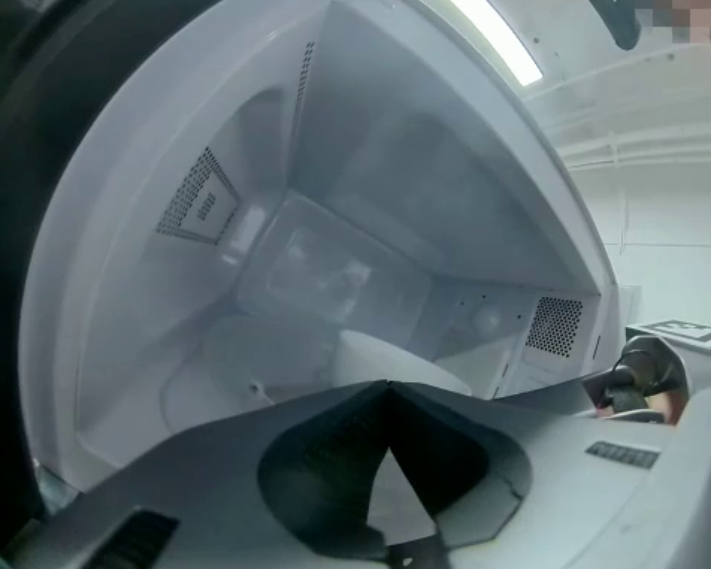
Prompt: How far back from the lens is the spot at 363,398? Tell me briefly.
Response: 9.5 cm.

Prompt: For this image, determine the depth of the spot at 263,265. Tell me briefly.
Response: It's about 30.6 cm away.

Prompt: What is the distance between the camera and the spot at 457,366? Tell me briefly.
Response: Approximately 25.6 cm.

